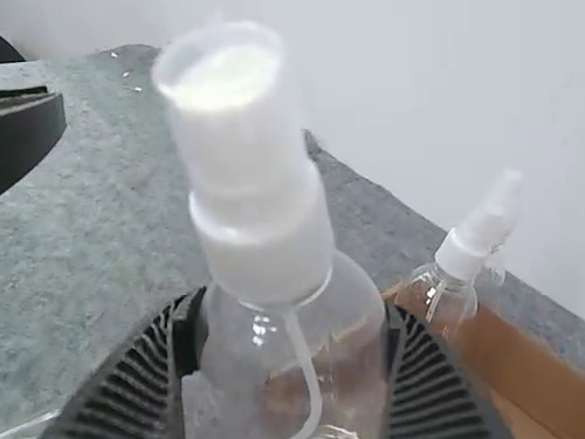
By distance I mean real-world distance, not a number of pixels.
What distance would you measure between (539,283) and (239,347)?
0.416 metres

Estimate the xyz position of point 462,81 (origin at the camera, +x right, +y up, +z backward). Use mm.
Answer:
(146, 118, -445)

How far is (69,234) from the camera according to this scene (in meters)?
0.394

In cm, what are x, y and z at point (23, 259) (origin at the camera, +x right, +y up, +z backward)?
(-18.1, -2.7, -36.6)

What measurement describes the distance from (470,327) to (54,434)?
1.025 feet

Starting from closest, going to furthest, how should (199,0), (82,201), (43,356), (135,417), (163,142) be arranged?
(135,417) < (43,356) < (82,201) < (163,142) < (199,0)

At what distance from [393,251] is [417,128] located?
12.2 centimetres

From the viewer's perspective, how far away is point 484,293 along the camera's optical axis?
0.438m

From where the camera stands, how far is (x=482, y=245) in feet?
0.819

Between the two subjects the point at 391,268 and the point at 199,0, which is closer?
the point at 391,268

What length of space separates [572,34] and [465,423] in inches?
14.97

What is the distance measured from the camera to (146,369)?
0.098 metres

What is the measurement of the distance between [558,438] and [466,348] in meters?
0.074

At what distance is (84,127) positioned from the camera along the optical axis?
0.518 m

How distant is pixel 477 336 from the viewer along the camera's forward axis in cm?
34.8

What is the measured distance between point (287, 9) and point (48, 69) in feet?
0.910

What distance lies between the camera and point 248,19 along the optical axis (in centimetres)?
60.1

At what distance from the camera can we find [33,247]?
1.232ft

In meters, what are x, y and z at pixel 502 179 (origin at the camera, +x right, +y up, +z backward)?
(0.113, 0.021, -0.280)

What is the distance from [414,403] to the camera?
90 millimetres

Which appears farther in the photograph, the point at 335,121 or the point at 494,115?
the point at 335,121

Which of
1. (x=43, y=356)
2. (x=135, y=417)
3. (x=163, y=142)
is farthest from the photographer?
(x=163, y=142)

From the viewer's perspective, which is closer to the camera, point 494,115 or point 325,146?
point 494,115
